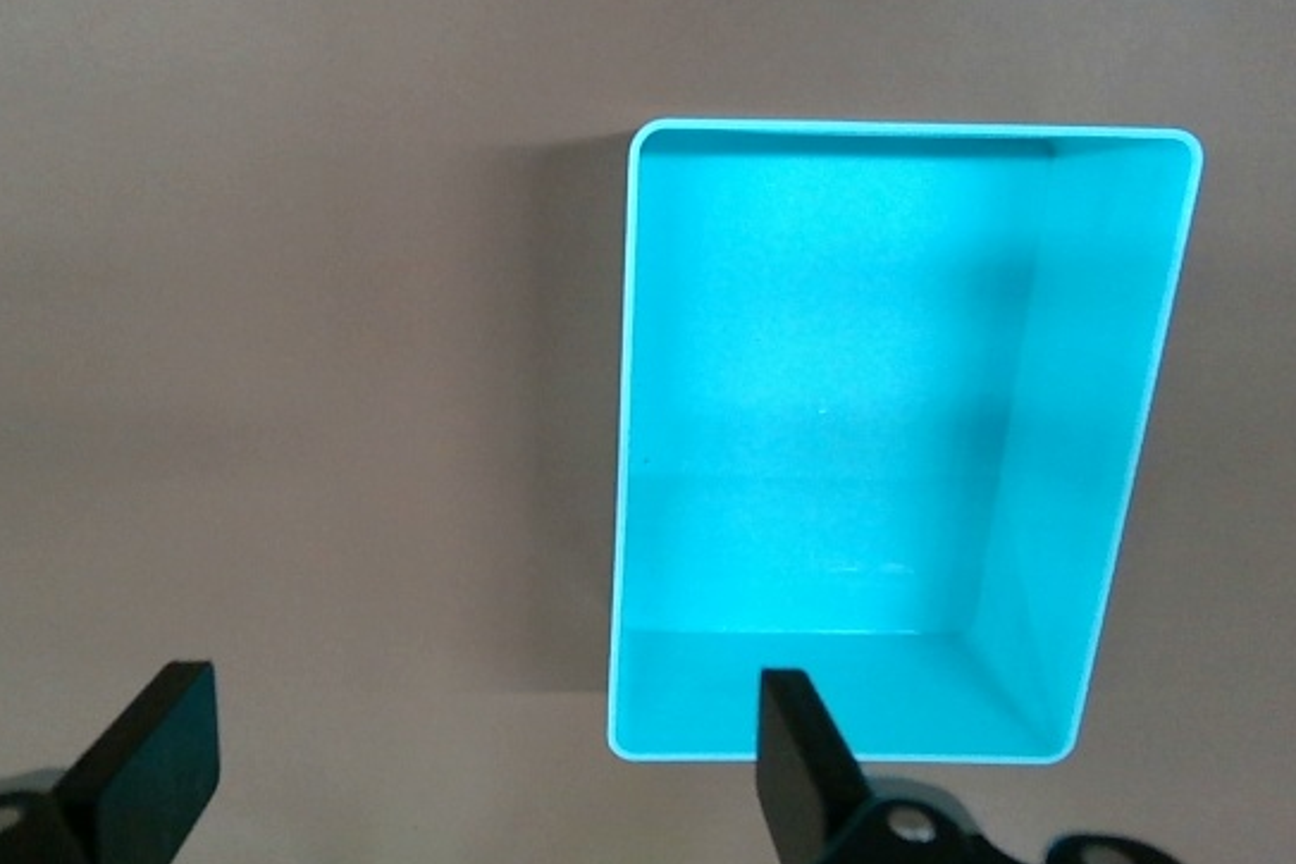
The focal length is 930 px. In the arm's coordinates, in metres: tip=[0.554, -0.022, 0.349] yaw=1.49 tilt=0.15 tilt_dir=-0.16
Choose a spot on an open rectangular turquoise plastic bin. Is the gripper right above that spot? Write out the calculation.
Open rectangular turquoise plastic bin: at (1125, 466)
Going straight down, the gripper lands at: (537, 290)
Gap right in the image ≈ 0.271 m
Gap up in the image ≈ -0.064 m
Image right, in the arm's axes = (cos(yaw), sin(yaw)) = (cos(1.49), sin(1.49)) = (0.081, 0.997)
Image up, in the arm's axes = (-sin(yaw), cos(yaw)) = (-0.997, 0.081)
Move = gap right · image right + gap up · image up = 0.271 · (0.081, 0.997) + (-0.064) · (-0.997, 0.081) = (0.086, 0.265) m
Goal = tip + move = (0.554, -0.022) + (0.086, 0.265) = (0.640, 0.243) m
Length of the move = √(0.086² + 0.265²) = 0.279 m
Lined up (within 0.02 m)? 0.279 ≥ 0.02, so no
